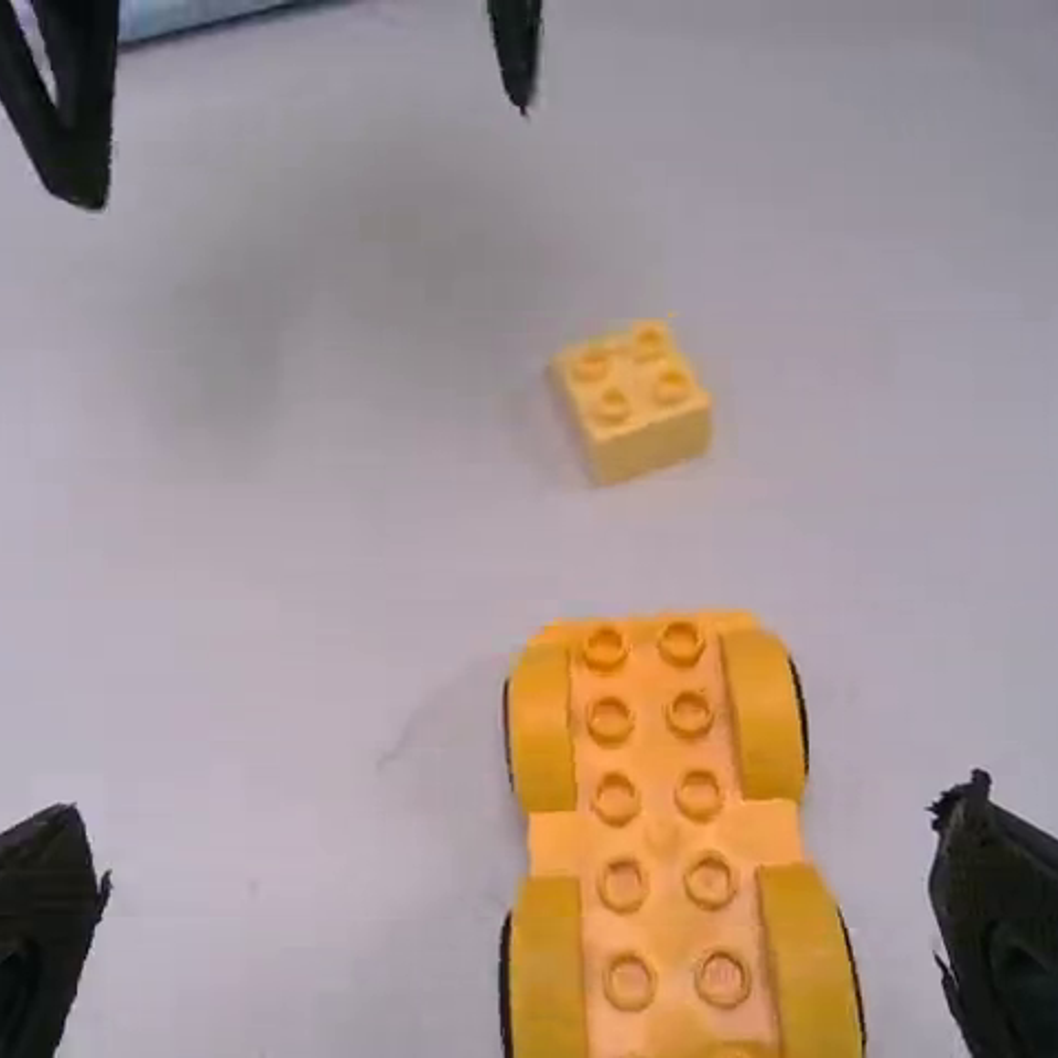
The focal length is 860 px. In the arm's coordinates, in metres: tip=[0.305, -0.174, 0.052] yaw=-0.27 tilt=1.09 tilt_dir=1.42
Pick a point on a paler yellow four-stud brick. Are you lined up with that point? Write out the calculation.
Paler yellow four-stud brick: at (640, 408)
Spot straight below the gripper: (597, 954)
Error right in the image ~ 0.018 m
Error up in the image ~ 0.130 m
Image right, in the arm's axes = (cos(yaw), sin(yaw)) = (cos(-0.27), sin(-0.27)) = (0.964, -0.267)
Image up, in the arm's axes = (-sin(yaw), cos(yaw)) = (0.267, 0.964)
Move = error right * image right + error up * image up = 0.018 * (0.964, -0.267) + 0.130 * (0.267, 0.964) = (0.052, 0.121) m
Target = tip + move = (0.305, -0.174) + (0.052, 0.121) = (0.357, -0.053) m
Distance to move = sqrt(0.052**2 + 0.121**2) = 0.132 m
Lined up (within 0.02 m)? 0.132 >= 0.02, so no
